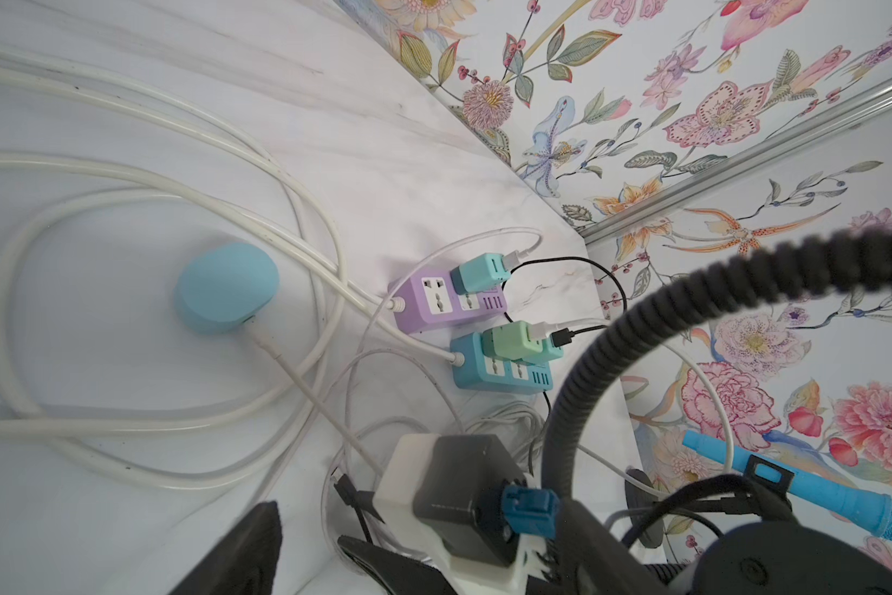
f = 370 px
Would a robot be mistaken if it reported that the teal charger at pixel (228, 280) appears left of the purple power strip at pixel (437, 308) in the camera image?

No

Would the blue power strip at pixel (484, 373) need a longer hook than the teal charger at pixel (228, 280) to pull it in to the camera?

Yes

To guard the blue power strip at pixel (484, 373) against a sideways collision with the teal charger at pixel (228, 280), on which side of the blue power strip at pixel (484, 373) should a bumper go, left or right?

Left

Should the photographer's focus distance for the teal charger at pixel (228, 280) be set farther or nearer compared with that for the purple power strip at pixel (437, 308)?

Nearer

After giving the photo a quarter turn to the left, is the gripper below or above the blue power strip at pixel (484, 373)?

Below

